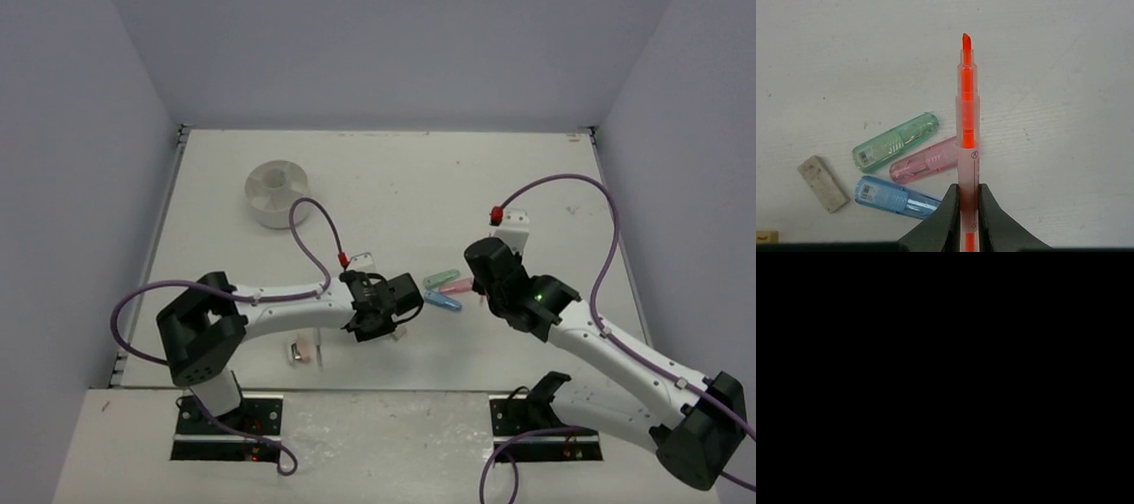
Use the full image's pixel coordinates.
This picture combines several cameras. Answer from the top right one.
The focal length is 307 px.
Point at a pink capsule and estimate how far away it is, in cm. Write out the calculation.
Location: (924, 160)
Edge pixels: (920, 150), (930, 175)
Span in pixels = sqrt((930 - 920)^2 + (175 - 150)^2) = 27 px
Physical span: about 2.4 cm
Depth = focal length * physical span / span in pixels = 307 * 2.4 / 27 = 27.3 cm
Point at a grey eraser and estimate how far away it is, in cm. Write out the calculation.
Location: (823, 183)
Edge pixels: (807, 160), (840, 208)
Span in pixels = sqrt((840 - 807)^2 + (208 - 160)^2) = 58 px
Physical span: about 5.5 cm
Depth = focal length * physical span / span in pixels = 307 * 5.5 / 58 = 29.1 cm
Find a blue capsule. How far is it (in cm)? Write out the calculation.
Location: (895, 197)
Edge pixels: (892, 212), (901, 185)
Span in pixels = sqrt((901 - 892)^2 + (212 - 185)^2) = 28 px
Physical span: about 2.5 cm
Depth = focal length * physical span / span in pixels = 307 * 2.5 / 28 = 27.4 cm
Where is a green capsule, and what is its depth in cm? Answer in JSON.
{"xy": [895, 142], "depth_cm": 28.0}
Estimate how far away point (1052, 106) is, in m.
0.29
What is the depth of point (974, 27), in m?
0.30
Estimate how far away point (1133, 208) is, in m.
0.28
